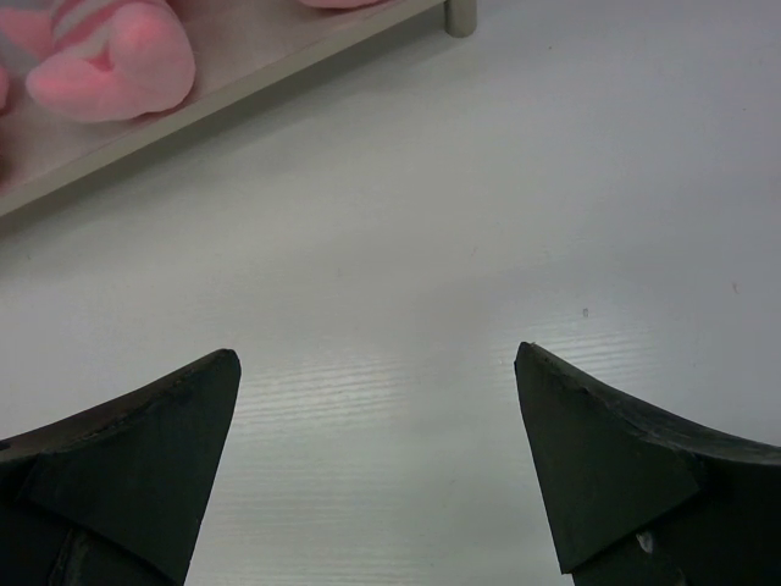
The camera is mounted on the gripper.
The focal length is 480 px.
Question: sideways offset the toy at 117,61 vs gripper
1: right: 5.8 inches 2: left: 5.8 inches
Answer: 2

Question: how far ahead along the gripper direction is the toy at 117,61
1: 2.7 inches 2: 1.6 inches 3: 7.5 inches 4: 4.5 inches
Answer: 3

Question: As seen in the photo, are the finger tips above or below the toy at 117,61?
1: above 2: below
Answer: 2

